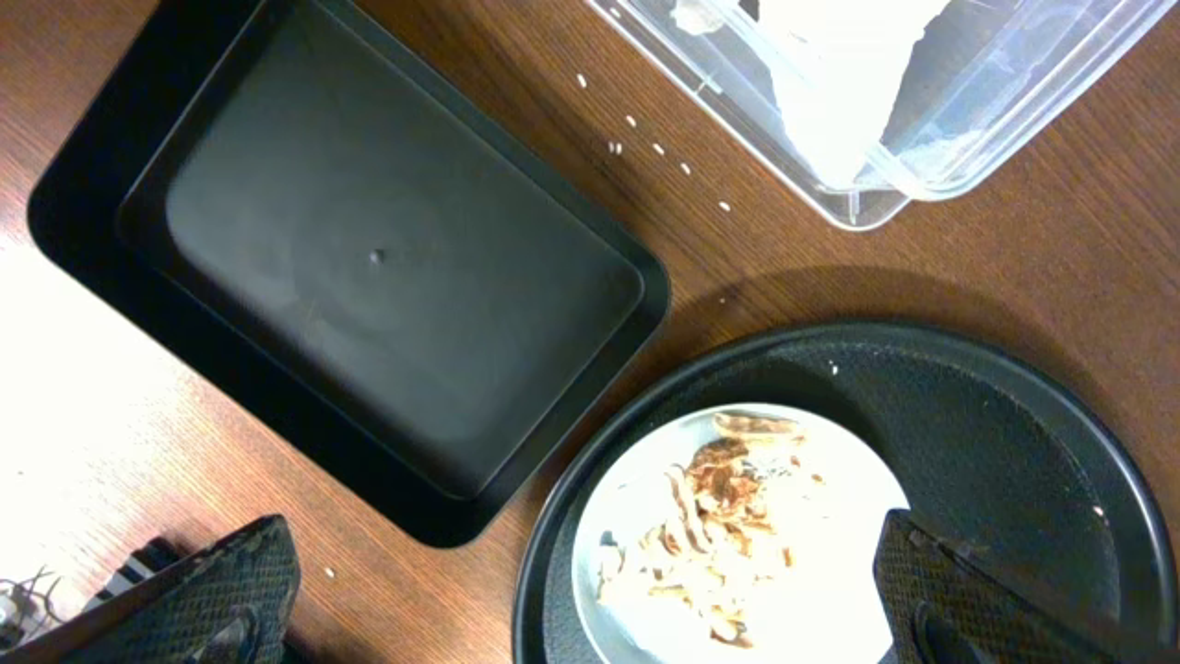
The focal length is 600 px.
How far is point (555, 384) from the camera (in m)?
0.33
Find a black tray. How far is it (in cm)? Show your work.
Pixel: (288, 201)
Opposite edges: (119, 68), (577, 420)
Apparent span = √((577 − 119)² + (420 − 68)²) = 578 px
True span ≈ 28.0 cm
Depth = focal length × true span ÷ apparent span = 600 × 28.0 ÷ 578 = 29.1 cm
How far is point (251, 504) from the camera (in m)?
0.35
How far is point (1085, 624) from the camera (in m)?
0.06
